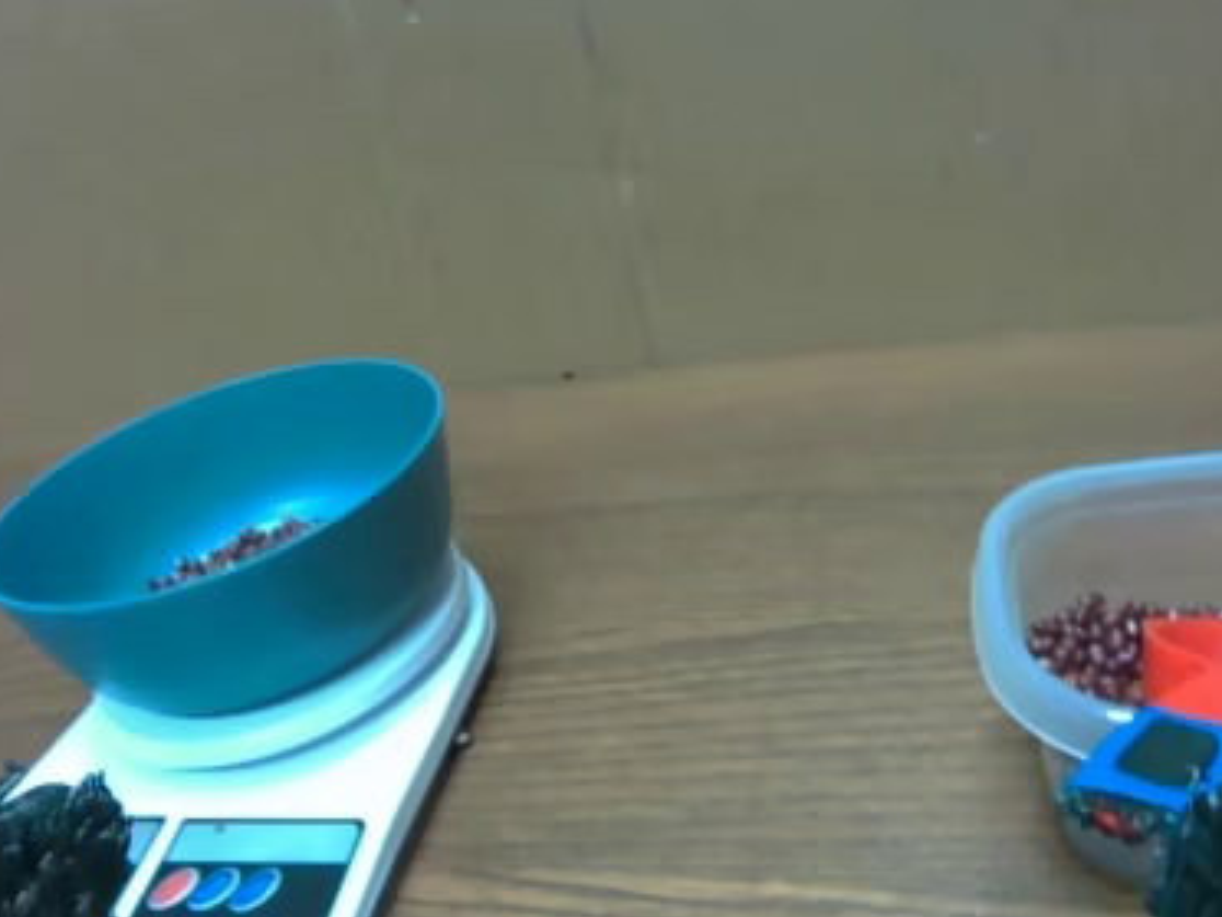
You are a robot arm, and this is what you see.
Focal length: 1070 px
Input: width of the blue bowl?
Output: 13.9 centimetres
Input: How far is the scale located at (277,797) from the blue bowl located at (307,442)?
Output: 16.7 centimetres
Input: Determine whether the blue bowl or the scale is closer to the camera.
Output: The scale
